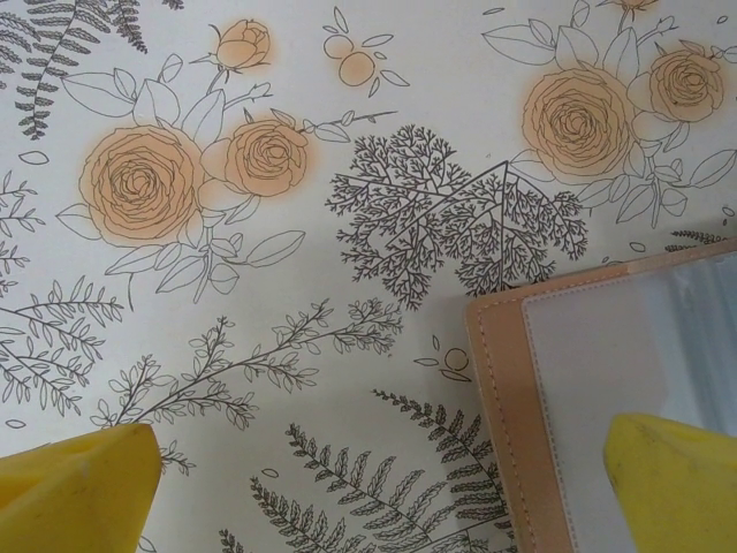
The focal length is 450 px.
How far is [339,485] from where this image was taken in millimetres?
140

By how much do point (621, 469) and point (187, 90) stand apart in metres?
0.162

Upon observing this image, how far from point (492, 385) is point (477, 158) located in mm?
74

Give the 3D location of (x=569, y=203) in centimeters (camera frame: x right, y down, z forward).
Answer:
(6.6, -2.5, 15.0)

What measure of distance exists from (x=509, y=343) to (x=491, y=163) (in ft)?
0.198

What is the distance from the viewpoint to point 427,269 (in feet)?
0.481

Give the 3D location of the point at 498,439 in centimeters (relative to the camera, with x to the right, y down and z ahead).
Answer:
(3.9, 5.0, 13.9)

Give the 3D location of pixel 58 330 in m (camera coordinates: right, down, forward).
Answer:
(-0.100, 0.017, 0.141)

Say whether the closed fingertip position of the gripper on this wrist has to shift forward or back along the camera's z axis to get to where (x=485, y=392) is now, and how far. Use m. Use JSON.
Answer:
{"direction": "forward", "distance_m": 0.046}

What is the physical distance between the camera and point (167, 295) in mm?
143

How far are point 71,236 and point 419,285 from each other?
0.372 feet

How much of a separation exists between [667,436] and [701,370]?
0.291ft

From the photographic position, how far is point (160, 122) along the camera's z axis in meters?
0.148

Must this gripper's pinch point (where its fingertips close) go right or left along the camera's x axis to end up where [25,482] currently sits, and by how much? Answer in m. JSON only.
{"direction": "left", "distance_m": 0.057}

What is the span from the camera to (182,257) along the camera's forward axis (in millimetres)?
144

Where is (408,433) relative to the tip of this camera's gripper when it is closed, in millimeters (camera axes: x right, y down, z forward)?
(10, 15, 48)

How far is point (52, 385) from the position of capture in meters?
0.139

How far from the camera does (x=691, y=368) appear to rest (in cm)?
14.6

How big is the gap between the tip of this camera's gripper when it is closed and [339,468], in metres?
0.054

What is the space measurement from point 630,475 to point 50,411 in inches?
6.28

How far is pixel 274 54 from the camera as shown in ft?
0.496

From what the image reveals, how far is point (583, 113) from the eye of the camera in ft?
0.502
